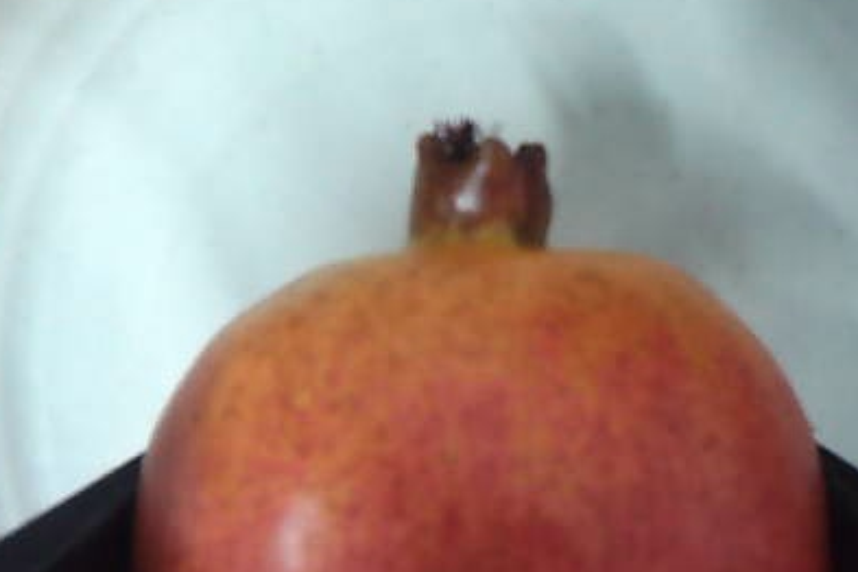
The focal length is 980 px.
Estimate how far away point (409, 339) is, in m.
0.090
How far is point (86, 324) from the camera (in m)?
0.165
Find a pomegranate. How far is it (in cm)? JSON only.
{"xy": [481, 531], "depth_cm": 8.2}
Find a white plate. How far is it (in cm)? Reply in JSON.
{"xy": [86, 160], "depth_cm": 15.9}
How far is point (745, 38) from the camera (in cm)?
15.2
